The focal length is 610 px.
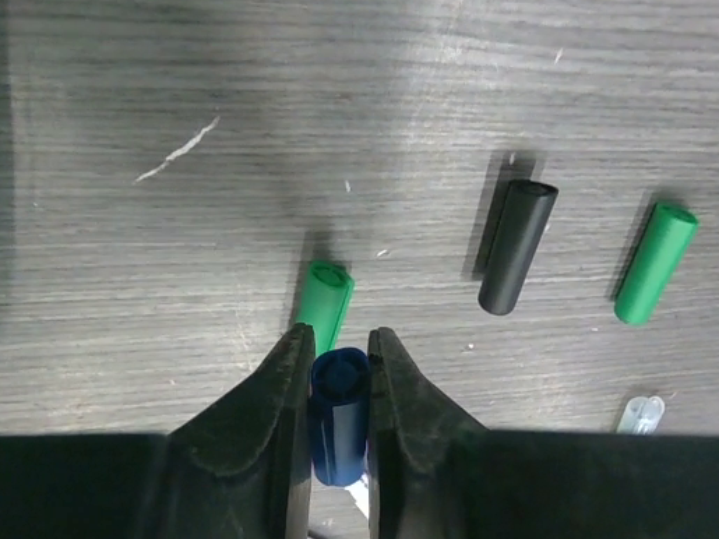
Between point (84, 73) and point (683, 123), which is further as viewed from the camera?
point (683, 123)

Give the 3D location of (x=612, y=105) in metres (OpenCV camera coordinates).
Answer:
(0.063, -0.041, 0.151)

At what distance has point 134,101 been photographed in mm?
128

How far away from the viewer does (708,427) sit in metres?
0.268

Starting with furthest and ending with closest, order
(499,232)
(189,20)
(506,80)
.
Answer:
(499,232) > (506,80) > (189,20)

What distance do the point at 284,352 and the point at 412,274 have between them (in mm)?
64

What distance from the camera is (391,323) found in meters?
0.188

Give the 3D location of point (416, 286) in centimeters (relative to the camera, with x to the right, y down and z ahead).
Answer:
(1.7, 0.5, 17.9)

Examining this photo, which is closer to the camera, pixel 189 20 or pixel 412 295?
pixel 189 20

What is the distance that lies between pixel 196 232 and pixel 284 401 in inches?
2.82

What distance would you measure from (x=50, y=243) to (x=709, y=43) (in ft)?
0.548

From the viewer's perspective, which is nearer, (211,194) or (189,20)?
(189,20)

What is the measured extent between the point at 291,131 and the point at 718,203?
129mm

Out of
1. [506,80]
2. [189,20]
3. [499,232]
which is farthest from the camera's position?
[499,232]

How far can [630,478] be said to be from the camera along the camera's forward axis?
33mm

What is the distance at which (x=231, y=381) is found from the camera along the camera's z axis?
0.627ft

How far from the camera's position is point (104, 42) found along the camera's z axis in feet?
0.391

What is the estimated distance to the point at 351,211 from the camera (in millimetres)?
157

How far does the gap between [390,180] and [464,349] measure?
7.4cm

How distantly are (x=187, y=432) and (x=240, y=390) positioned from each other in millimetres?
19

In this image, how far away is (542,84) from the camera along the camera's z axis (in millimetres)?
144

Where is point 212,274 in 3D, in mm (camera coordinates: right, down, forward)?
(-40, 1, 162)

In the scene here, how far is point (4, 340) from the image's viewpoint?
164 millimetres
